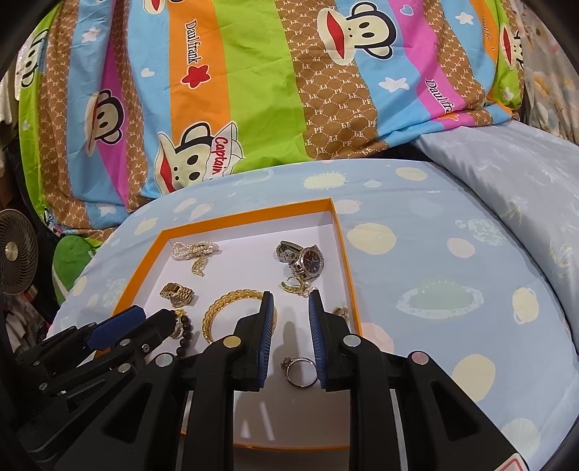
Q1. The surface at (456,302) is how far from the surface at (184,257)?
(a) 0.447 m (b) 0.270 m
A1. (b) 0.270 m

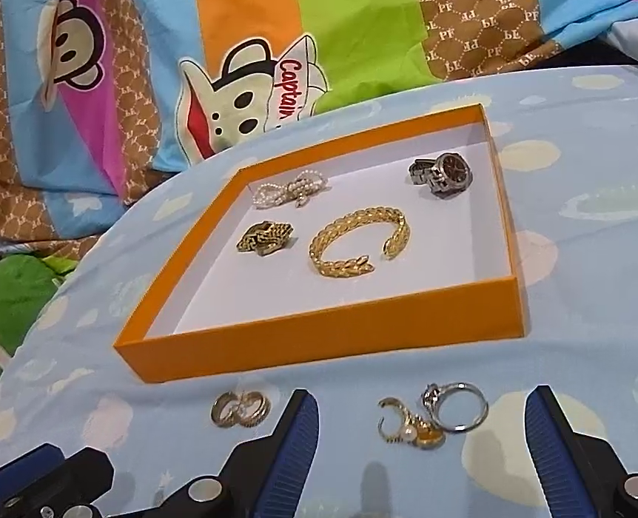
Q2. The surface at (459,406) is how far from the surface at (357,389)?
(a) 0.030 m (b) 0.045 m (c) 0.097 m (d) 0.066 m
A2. (b) 0.045 m

